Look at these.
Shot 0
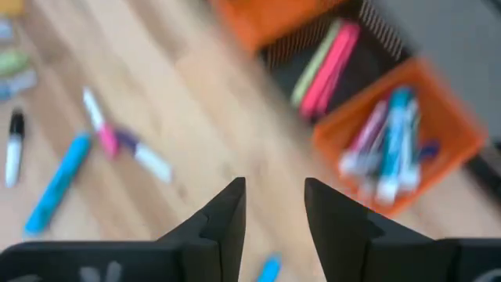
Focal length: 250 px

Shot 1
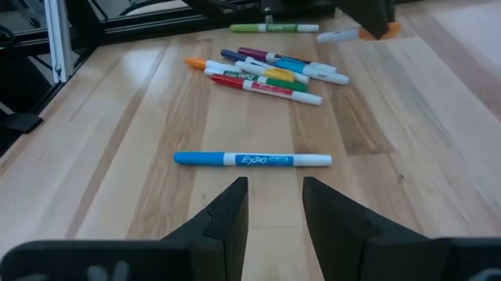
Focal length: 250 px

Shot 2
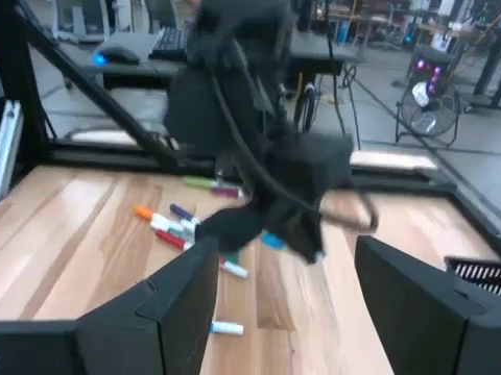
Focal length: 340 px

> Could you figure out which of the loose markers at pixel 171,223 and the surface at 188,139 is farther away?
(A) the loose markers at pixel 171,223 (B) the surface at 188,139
(A)
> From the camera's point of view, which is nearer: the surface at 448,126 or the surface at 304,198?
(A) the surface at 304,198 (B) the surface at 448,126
(A)
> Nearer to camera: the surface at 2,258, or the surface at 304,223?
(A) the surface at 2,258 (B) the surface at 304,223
(B)
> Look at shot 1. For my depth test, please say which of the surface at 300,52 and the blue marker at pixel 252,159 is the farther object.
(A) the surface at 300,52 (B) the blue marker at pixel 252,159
(A)
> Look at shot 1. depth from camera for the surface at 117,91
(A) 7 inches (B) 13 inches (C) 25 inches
(B)
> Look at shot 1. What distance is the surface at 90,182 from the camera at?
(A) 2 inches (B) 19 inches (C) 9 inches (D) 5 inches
(C)
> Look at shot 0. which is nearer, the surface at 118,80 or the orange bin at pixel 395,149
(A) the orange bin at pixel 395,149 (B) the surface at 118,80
(A)
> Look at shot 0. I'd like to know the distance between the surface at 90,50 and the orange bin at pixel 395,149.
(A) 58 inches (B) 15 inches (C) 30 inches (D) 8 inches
(B)
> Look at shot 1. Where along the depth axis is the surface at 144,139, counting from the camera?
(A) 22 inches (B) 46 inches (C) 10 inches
(C)
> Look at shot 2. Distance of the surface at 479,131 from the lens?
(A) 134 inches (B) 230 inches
(A)
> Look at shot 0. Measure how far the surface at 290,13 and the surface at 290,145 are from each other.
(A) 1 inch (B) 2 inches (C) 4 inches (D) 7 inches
(D)
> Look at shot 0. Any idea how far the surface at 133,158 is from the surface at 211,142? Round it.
4 inches
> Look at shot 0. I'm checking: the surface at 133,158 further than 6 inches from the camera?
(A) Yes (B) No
(A)
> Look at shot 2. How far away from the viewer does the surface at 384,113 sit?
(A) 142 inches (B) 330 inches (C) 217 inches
(A)
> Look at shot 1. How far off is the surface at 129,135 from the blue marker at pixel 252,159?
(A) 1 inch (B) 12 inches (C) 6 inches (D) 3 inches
(C)
